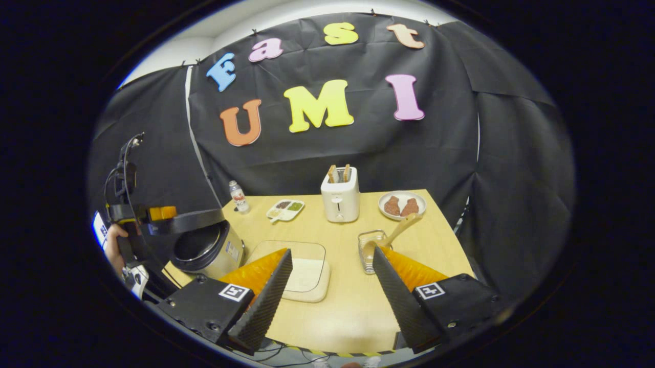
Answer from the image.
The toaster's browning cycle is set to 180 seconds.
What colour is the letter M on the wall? The letter M is yellow.
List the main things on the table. toaster, plates, bottle, rice cooker, glass container, wooden utensil
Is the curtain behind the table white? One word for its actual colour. Black
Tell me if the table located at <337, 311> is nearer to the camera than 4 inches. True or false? False.
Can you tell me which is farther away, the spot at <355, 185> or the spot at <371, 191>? The spot at <371, 191>.
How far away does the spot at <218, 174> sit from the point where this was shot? Approximately 38.8 inches.
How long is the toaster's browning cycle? 180 seconds
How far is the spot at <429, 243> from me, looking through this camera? Approximately 16.6 inches.
